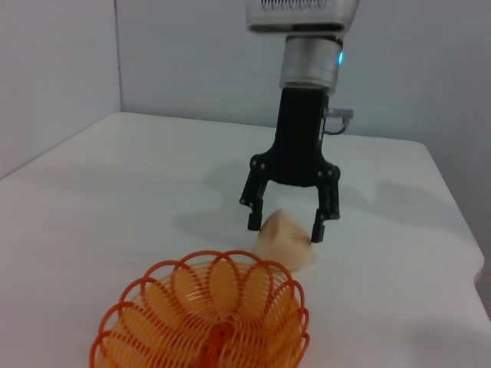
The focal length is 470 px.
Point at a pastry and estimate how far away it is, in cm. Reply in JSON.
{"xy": [285, 244], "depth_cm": 42.8}
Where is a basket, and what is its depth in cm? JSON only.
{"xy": [222, 307], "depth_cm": 36.4}
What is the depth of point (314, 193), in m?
0.626
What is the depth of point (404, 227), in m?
0.556
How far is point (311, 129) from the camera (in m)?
0.418
